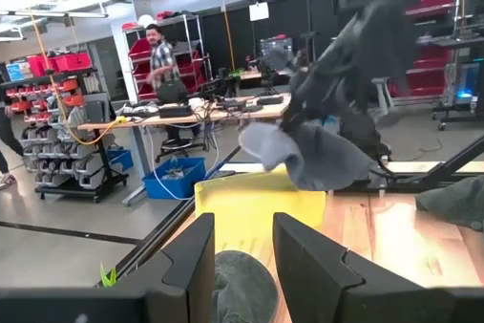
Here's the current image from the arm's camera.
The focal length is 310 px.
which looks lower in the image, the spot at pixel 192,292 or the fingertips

In the image, the spot at pixel 192,292 appears lower than the fingertips.

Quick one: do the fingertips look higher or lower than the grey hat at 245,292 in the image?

The fingertips are higher in the image.

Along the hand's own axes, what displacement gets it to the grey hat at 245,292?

For the jaws to reach the grey hat at 245,292, they need to travel 0.030 m to the right, 0.257 m down and 0.265 m forward.

